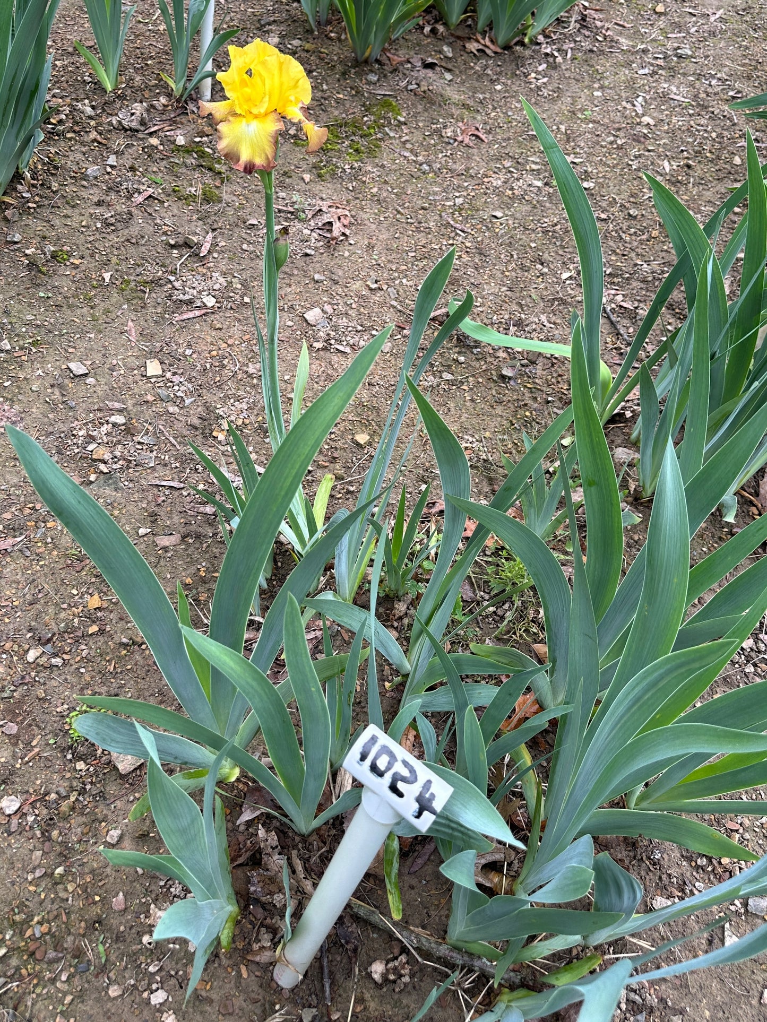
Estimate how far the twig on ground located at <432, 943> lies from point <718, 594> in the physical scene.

44.4 cm

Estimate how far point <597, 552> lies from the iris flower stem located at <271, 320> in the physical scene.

40.4 cm

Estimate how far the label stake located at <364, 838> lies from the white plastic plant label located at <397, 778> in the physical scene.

9.6 cm

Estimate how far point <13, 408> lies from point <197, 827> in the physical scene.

77.1 cm

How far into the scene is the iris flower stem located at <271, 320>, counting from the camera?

92.4 cm

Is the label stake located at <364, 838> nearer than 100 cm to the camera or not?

Yes

